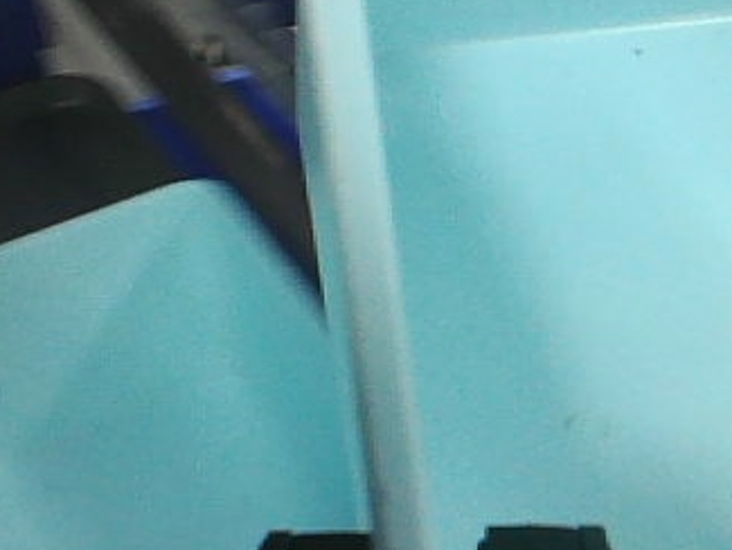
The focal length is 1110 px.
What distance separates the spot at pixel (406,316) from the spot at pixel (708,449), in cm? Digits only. 5.5
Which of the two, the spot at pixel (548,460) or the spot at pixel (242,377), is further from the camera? spot at pixel (242,377)
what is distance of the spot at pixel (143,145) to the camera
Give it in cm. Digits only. 60.5
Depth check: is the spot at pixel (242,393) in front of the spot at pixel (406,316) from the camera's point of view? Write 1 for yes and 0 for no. 0
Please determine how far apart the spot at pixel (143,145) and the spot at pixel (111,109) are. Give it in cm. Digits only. 3.7
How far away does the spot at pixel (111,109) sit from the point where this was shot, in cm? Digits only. 62.6
